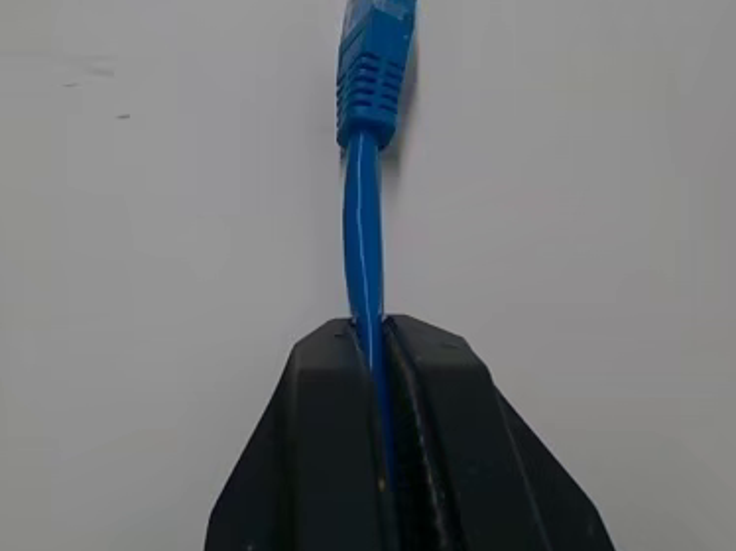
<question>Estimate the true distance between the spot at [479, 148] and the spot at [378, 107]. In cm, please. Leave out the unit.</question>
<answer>2.6</answer>
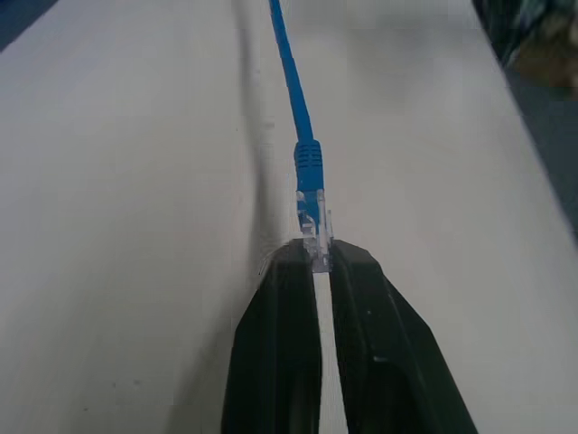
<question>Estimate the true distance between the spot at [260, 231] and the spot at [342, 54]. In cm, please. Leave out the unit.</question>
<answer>14.7</answer>
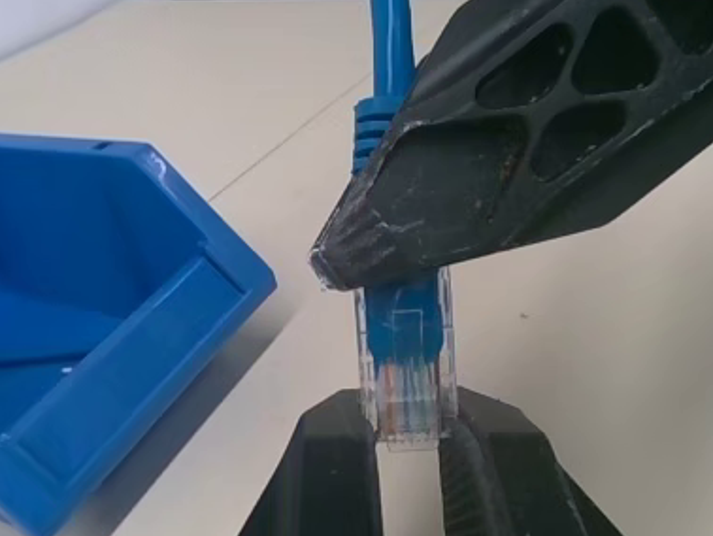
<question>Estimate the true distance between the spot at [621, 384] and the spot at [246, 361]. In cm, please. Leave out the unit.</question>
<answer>13.6</answer>
